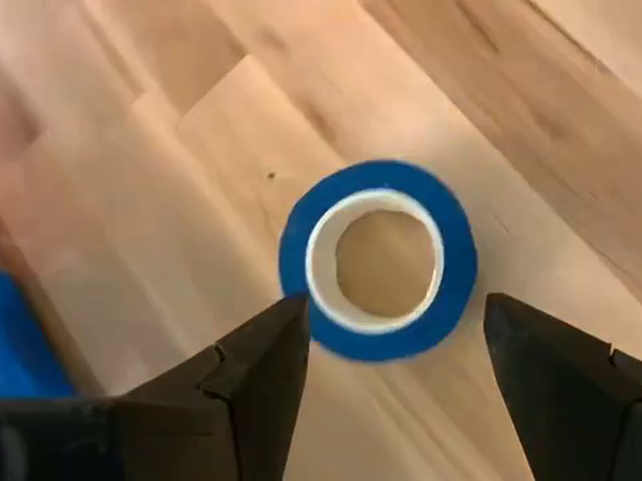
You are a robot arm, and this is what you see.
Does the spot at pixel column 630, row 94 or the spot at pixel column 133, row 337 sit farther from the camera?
The spot at pixel column 133, row 337 is further away.

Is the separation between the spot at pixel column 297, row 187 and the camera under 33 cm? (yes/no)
yes

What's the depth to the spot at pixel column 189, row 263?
The spot at pixel column 189, row 263 sits about 18.2 cm away.

